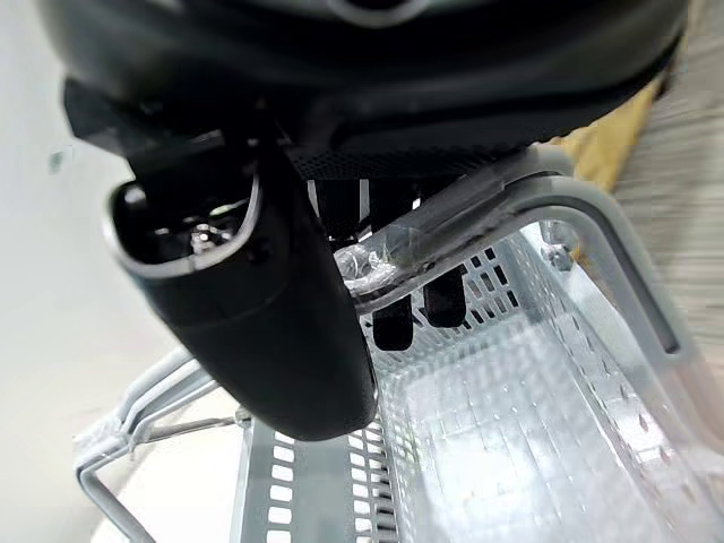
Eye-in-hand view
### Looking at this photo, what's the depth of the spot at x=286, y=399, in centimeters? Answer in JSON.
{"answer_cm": 7}

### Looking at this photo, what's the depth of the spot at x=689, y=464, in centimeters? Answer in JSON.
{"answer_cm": 13}

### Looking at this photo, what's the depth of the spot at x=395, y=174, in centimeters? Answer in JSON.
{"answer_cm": 8}

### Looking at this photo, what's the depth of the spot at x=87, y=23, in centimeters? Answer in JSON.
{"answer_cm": 4}

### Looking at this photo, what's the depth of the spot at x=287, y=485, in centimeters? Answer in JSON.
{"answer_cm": 27}

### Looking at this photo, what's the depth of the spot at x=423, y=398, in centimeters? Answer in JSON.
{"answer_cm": 37}

